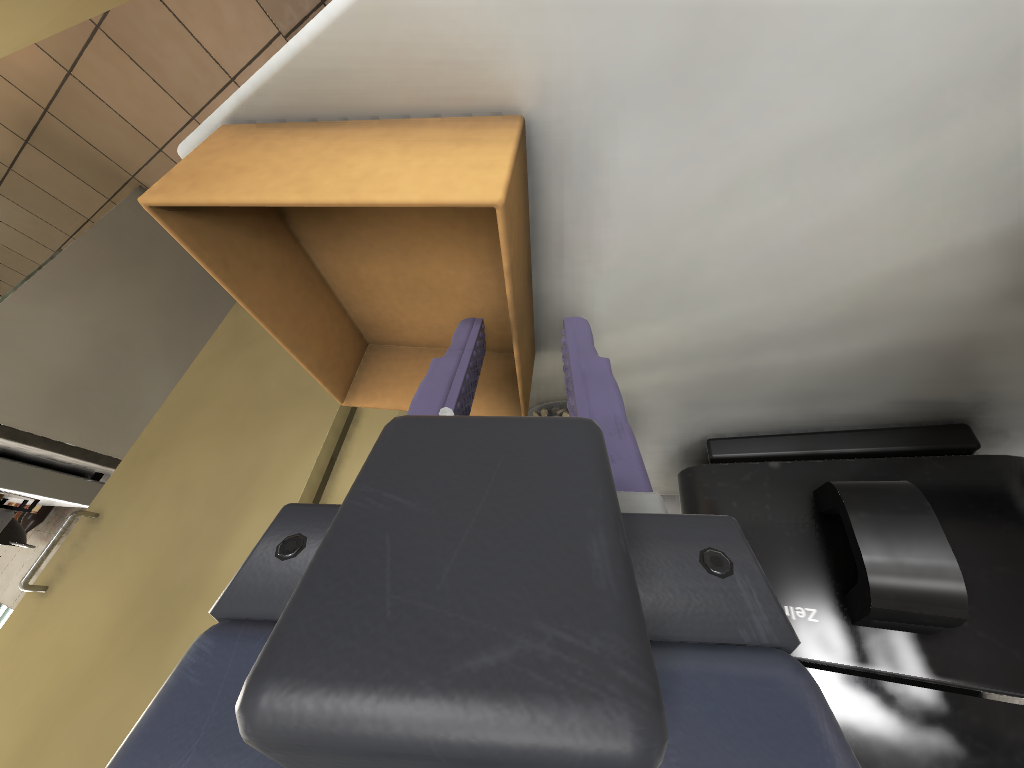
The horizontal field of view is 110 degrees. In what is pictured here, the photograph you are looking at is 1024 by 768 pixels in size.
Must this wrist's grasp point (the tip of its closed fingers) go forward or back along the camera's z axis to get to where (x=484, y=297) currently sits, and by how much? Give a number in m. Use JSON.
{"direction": "forward", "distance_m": 0.049}

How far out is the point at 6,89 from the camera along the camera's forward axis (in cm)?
97.7

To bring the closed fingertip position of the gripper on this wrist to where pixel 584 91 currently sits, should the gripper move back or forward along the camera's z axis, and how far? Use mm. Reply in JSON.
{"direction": "back", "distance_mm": 40}

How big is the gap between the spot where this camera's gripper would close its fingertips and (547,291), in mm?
54

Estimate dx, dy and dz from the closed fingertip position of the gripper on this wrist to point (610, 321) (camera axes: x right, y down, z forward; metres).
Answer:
(0.055, -0.016, 0.056)

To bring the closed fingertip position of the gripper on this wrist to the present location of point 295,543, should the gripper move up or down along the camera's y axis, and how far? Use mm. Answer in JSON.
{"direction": "down", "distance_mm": 49}

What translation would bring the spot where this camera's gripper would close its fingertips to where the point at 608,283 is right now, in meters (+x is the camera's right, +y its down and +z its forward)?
(0.048, -0.032, 0.031)

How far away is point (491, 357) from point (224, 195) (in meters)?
0.17

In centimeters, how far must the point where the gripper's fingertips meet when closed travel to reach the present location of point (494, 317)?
6.8

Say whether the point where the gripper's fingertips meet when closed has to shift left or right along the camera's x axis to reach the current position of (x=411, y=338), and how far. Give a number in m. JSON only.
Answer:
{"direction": "left", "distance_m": 0.078}

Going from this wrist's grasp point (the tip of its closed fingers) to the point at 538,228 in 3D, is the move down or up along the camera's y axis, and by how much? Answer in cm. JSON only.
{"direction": "up", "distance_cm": 5.2}

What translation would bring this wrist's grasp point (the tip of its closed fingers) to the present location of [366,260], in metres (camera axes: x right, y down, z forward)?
(-0.087, -0.046, 0.036)

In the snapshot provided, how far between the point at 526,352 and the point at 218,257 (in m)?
0.14

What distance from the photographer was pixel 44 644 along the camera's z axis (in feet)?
2.26

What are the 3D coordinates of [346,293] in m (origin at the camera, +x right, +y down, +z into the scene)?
(-0.105, -0.057, 0.229)

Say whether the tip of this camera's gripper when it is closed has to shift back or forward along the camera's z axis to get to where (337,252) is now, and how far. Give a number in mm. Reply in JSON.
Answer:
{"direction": "forward", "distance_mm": 34}

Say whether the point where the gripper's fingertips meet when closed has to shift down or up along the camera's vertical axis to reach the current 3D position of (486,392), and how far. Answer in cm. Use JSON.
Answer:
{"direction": "down", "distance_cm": 2.9}

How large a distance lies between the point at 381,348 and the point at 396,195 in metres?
0.17

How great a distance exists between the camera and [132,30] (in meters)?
0.83

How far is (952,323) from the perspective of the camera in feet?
0.62
